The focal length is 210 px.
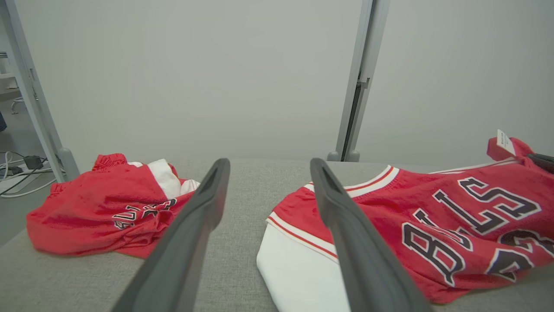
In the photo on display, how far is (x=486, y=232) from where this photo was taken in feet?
0.68

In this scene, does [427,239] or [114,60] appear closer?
[427,239]

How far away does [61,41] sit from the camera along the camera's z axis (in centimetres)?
62.2

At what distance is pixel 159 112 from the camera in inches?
28.76

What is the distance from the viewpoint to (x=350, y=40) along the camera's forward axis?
2.100 feet

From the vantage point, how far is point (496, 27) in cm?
62.3

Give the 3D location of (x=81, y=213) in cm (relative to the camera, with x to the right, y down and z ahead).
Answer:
(-21.8, 5.3, 22.5)

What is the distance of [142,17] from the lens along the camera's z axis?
0.60 m

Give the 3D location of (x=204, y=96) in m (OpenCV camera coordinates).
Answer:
(-0.247, -0.231, 0.709)

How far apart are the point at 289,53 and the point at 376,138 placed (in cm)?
43.6

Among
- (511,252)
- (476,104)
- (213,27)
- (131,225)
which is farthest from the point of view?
(476,104)

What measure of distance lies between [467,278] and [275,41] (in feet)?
2.24

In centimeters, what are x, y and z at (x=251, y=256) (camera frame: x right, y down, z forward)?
(-3.1, 10.3, 23.9)

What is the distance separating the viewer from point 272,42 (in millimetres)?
641

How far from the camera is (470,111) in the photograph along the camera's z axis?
744 mm

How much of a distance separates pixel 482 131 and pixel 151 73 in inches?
47.32

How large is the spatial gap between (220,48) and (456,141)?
0.91m

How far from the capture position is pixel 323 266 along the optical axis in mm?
222

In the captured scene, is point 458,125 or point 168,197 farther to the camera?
point 458,125

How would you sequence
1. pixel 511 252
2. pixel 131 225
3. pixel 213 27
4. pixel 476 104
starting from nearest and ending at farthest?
pixel 511 252
pixel 131 225
pixel 213 27
pixel 476 104

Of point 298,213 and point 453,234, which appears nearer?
point 453,234

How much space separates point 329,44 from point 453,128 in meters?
0.57

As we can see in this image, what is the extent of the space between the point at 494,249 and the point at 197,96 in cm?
76.8
